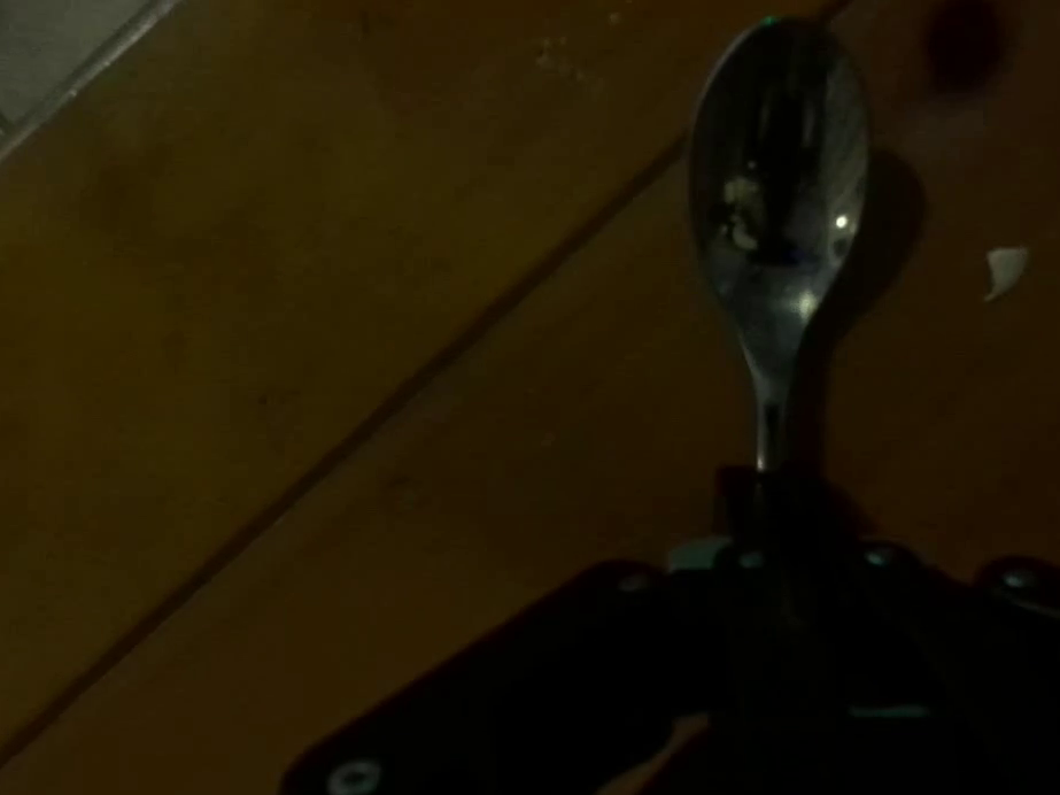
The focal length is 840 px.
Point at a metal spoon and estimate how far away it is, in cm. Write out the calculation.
Pixel: (781, 139)
Edge pixels: (694, 235), (849, 253)
Size in the image = sqrt((849 - 694)^2 + (253 - 235)^2) = 156 px
Real size ≈ 2.9 cm
Depth = focal length * real size / size in the image = 840 * 2.9 / 156 = 15.6 cm
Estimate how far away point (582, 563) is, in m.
0.17
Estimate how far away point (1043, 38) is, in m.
0.17
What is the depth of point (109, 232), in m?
0.16
